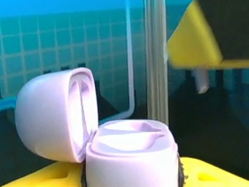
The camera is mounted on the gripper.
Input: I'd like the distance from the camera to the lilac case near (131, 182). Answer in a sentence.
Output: The lilac case near (131, 182) sits 7.2 centimetres from the camera.
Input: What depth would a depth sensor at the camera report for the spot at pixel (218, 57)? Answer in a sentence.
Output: In camera coordinates, the spot at pixel (218, 57) has a depth of 17.0 centimetres.
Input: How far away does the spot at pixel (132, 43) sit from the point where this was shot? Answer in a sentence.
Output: From the lens, the spot at pixel (132, 43) is about 82.9 centimetres away.
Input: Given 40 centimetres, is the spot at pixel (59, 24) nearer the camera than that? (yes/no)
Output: no
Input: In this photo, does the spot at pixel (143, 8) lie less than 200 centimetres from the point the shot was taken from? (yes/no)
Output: yes
